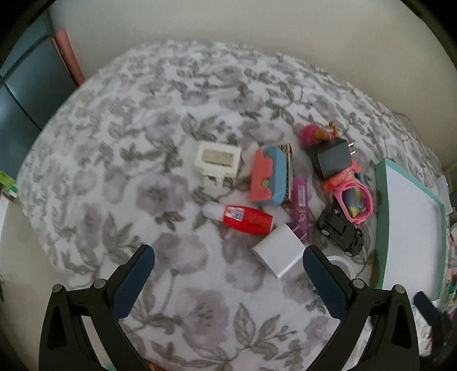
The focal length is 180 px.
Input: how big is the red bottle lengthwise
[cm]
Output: 7.5 cm
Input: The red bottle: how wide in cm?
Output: 2.5 cm
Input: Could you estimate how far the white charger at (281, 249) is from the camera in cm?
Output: 16.0 cm
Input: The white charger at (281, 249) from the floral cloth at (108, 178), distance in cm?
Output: 24.7 cm
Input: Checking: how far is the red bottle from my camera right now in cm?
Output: 17.8 cm
